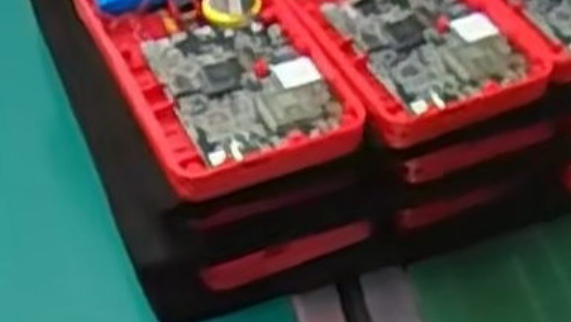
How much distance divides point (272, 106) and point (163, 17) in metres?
0.058

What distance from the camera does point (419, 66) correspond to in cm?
37.7

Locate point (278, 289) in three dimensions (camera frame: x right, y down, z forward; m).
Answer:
(-0.002, 0.042, 0.389)

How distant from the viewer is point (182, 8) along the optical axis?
39.7cm

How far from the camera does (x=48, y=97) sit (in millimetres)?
896

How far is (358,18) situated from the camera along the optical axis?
0.393 metres

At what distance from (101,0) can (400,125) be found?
4.55 inches

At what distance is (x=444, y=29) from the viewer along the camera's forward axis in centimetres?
38.8

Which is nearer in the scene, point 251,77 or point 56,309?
point 251,77

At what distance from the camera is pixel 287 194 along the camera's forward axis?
1.211 feet

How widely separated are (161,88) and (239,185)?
4.6 cm

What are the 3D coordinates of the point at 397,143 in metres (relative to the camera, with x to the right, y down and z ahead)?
(0.035, -0.005, 0.362)

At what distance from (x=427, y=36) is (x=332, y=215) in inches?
2.64

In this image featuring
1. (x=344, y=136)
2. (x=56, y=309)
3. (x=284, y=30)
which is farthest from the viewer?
(x=56, y=309)

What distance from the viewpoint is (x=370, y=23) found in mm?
392

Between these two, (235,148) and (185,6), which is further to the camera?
(185,6)

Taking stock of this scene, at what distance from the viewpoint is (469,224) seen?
408mm

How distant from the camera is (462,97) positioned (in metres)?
0.365

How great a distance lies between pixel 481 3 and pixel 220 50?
0.296 feet

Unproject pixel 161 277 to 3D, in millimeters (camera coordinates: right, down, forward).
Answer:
(-39, 37, 375)

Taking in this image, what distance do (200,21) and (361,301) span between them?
110mm

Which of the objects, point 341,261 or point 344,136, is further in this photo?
point 341,261

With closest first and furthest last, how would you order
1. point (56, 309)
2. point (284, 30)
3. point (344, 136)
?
point (344, 136)
point (284, 30)
point (56, 309)
